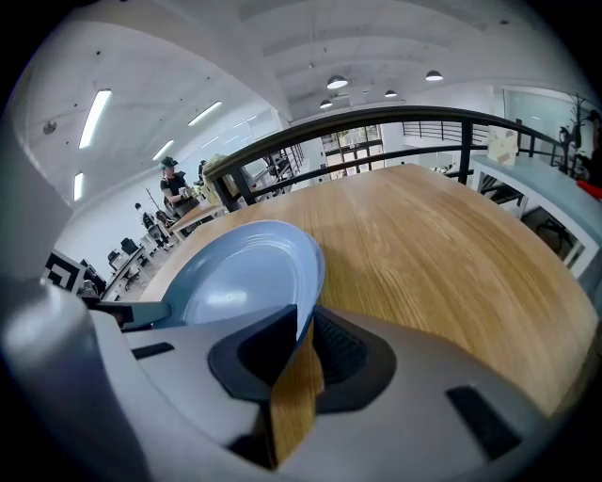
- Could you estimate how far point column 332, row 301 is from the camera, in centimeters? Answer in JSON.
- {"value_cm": 17.9}
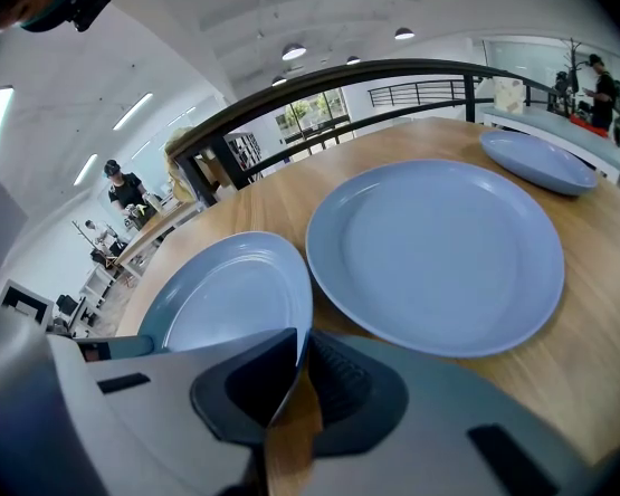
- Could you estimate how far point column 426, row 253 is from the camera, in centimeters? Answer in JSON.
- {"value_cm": 13.9}
